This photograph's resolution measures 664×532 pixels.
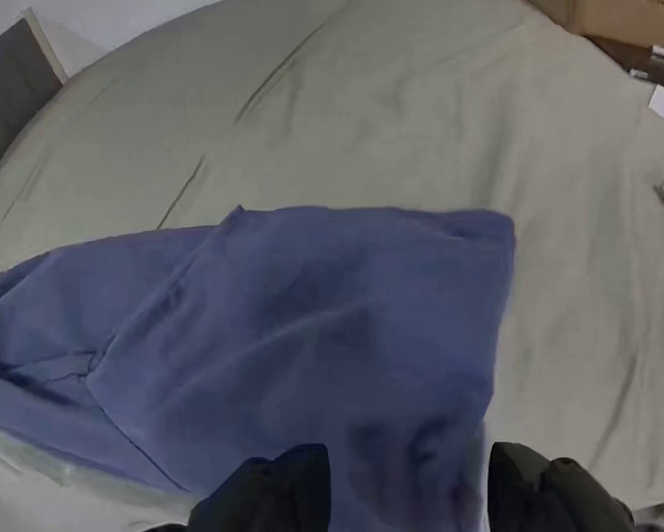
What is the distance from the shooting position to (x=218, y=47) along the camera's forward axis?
0.518 m

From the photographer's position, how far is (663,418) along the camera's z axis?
11.4 cm

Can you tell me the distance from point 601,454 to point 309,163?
274 mm

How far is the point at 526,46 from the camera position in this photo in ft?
1.145

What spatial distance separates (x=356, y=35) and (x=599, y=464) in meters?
0.523

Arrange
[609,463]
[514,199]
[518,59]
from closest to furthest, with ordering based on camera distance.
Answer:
[609,463] → [514,199] → [518,59]

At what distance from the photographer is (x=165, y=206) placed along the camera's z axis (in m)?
0.286

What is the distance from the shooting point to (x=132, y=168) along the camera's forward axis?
34.4cm

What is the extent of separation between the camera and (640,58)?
1.072ft

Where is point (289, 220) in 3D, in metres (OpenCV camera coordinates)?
(-0.029, -0.031, 0.235)

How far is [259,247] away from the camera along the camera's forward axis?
0.241 metres

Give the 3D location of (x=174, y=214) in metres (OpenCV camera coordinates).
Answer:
(-0.132, -0.044, 0.276)

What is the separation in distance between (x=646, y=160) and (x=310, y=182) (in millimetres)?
292

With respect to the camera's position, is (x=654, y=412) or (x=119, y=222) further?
(x=119, y=222)

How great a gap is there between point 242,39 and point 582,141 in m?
0.536

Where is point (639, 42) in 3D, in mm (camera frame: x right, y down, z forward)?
(482, -410, 350)

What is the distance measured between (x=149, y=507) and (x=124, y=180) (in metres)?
0.311

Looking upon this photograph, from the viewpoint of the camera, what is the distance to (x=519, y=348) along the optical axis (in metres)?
0.159

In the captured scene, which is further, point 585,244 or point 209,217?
point 209,217

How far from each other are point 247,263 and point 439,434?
0.164 metres

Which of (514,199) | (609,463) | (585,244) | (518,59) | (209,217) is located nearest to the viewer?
(609,463)

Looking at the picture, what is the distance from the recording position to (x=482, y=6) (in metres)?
0.459

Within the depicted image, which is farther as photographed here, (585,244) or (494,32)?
(494,32)
